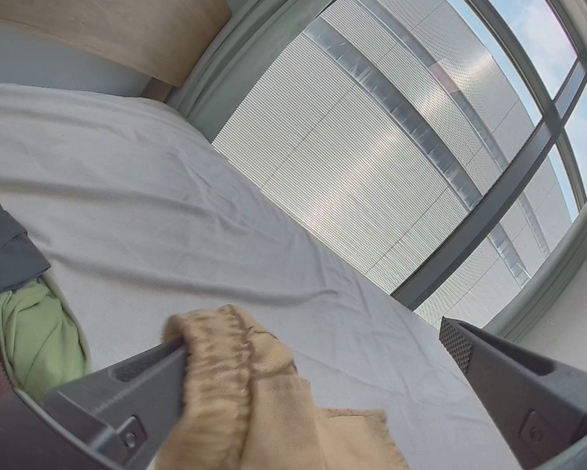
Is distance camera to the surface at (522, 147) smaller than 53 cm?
no
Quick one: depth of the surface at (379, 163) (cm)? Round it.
approx. 104 cm
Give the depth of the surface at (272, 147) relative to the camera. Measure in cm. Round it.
approx. 102 cm
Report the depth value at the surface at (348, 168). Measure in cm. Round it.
approx. 105 cm
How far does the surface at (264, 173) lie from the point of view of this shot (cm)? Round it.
approx. 106 cm
